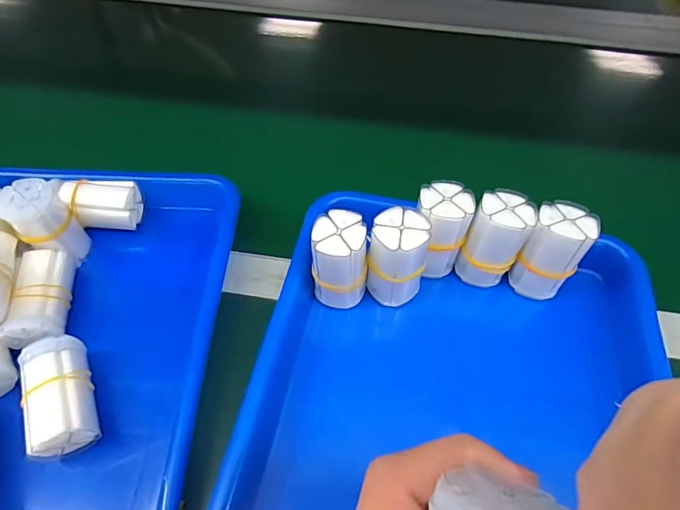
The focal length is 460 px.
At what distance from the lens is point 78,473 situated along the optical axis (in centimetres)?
28.9

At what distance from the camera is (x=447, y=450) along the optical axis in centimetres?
13.8

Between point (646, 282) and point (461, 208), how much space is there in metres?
0.146

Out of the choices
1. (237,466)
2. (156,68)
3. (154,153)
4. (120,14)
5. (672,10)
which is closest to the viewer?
(237,466)

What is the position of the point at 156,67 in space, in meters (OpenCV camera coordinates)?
(-0.588, -0.599, 1.457)

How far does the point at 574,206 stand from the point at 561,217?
0.052 feet

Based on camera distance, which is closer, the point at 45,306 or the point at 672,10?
the point at 45,306

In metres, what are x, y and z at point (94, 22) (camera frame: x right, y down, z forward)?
(-0.723, -0.684, 1.343)

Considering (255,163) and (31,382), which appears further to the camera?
(255,163)

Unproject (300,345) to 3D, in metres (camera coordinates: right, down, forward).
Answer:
(-0.027, 0.061, 0.309)

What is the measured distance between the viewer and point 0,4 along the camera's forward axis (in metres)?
2.019

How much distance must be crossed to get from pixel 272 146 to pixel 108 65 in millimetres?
974

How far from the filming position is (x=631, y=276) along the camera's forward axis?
0.327m

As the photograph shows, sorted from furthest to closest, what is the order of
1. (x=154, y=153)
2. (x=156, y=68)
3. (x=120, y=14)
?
(x=156, y=68)
(x=120, y=14)
(x=154, y=153)

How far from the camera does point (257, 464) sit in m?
0.255

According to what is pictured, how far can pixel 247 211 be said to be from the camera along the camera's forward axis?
80.9cm

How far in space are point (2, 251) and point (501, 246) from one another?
0.346 metres

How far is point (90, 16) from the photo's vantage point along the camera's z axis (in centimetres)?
132.4

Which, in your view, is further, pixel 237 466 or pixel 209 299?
pixel 209 299

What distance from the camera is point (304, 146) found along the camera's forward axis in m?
0.821

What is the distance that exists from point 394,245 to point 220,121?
602mm

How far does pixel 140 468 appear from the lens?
11.24 inches

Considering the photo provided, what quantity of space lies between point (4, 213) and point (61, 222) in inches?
1.41
